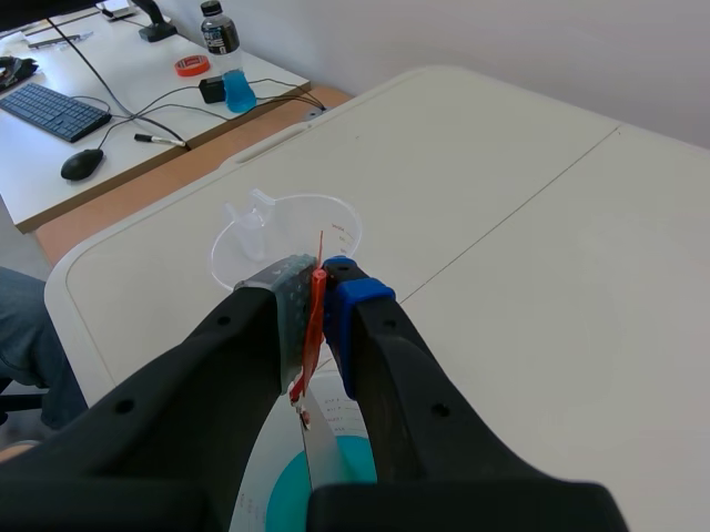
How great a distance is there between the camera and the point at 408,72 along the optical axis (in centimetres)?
58.6

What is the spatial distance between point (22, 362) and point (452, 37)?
1.16m

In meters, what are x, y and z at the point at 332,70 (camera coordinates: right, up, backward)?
(-0.068, 0.461, -1.029)

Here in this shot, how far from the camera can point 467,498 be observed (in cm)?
4.2

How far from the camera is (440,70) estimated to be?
0.58m

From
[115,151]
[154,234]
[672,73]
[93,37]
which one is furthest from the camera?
[93,37]

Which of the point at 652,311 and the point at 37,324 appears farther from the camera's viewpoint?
the point at 37,324

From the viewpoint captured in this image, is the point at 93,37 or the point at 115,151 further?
the point at 93,37

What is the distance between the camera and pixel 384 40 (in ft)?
2.78

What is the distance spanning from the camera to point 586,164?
1.375 ft

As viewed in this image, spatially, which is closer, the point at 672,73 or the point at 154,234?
the point at 154,234

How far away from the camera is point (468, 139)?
469 millimetres

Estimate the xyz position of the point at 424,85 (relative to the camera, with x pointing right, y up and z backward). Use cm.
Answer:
(8.2, 23.0, -55.8)

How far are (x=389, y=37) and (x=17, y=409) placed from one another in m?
1.46

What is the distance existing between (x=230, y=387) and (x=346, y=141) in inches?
17.23

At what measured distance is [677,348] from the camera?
285 mm

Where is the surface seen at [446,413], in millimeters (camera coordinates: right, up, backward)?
(13, -23, -67)

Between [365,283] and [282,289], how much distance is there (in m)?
0.02

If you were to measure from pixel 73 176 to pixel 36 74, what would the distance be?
0.71 metres

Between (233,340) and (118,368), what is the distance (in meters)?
0.29

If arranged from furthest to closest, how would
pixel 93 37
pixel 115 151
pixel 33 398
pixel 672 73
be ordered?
1. pixel 93 37
2. pixel 33 398
3. pixel 115 151
4. pixel 672 73

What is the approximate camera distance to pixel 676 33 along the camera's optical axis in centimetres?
49.0

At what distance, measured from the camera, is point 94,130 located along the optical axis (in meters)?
1.03
